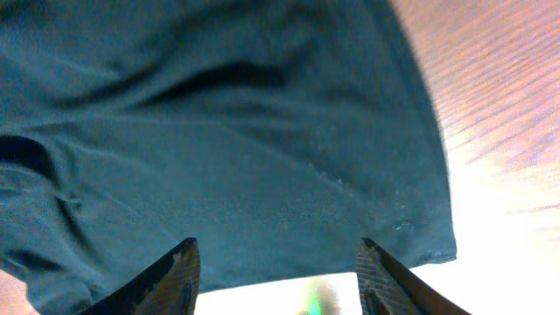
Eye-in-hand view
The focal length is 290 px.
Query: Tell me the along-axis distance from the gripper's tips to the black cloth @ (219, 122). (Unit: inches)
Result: 5 in
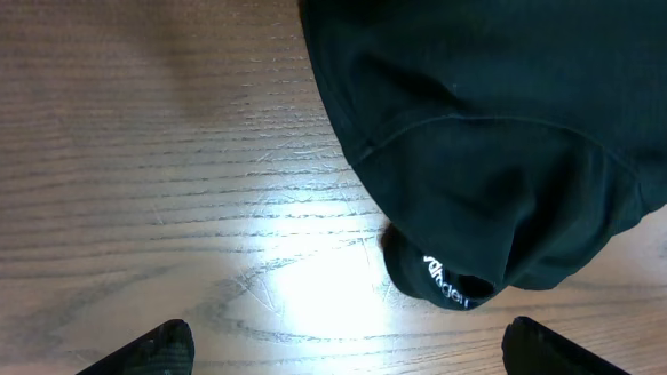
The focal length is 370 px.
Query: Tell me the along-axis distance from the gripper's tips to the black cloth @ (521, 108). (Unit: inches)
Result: 5 in
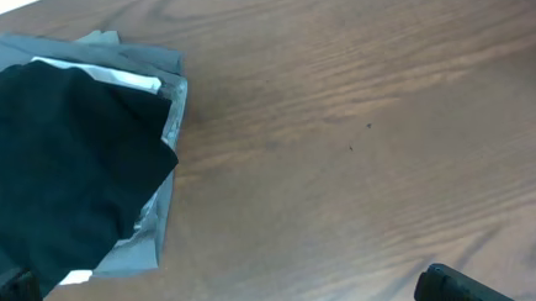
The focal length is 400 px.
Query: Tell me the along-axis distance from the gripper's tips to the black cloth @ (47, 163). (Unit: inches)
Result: 8 in
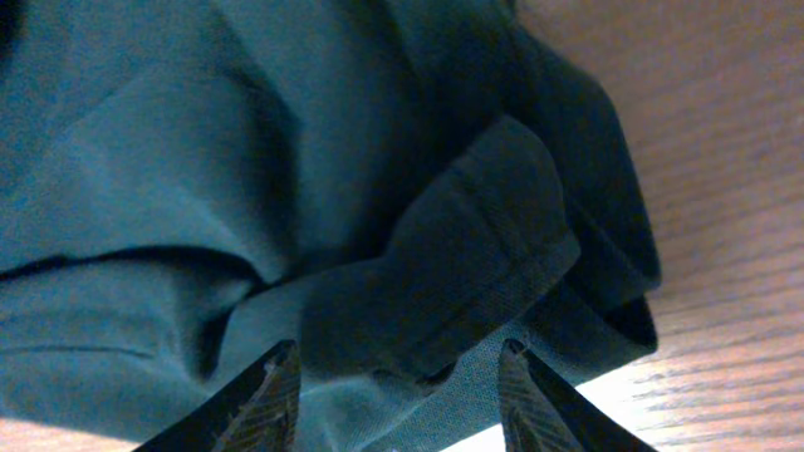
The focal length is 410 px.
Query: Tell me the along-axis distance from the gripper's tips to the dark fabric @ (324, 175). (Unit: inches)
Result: 2 in
